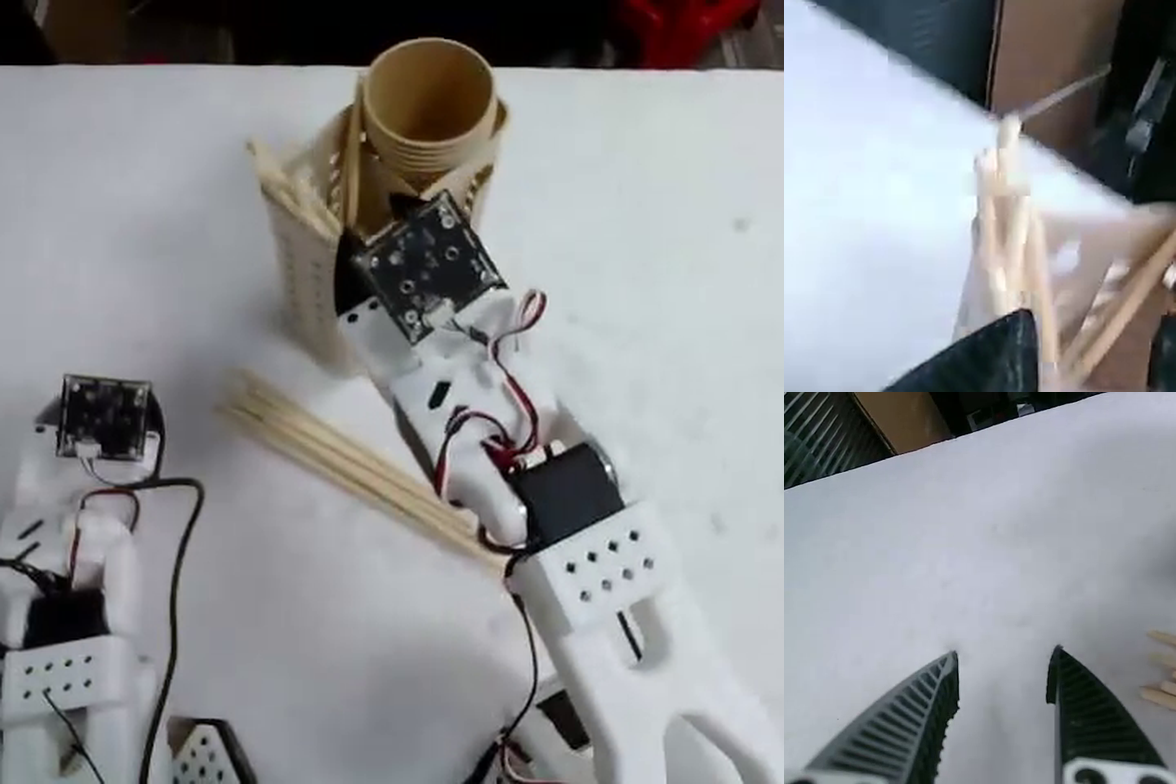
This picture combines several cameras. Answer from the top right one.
Q: What's the z-distance of the surface at (801,104) from the camera? [cm] Use a full sentence.
A: The estimated depth of the surface at (801,104) from the camera is 47.2cm.
Q: Which of the two, the surface at (1002,91) or the surface at (958,153), is further from the camera? Use a full sentence.
A: Of the surface at (1002,91) and the surface at (958,153), the one with the larger depth is the surface at (1002,91).
Q: Based on this photo, what's the distance between the surface at (936,269) and the surface at (967,135)? [cm] Use a full sentence.
A: distance from the surface at (936,269) to the surface at (967,135) is roughly 12.8cm
Q: Tell me how much more distant the surface at (1139,77) is than the surface at (812,290). [cm] Use a full sentence.
A: The range offset of the surface at (1139,77) beyond the surface at (812,290) is 143.3cm.
Q: checking depth order, the surface at (967,135) or the surface at (936,269) nearer the camera? Use a full sentence.
A: For the surface at (967,135) versus the surface at (936,269), closer to the camera is the surface at (936,269).
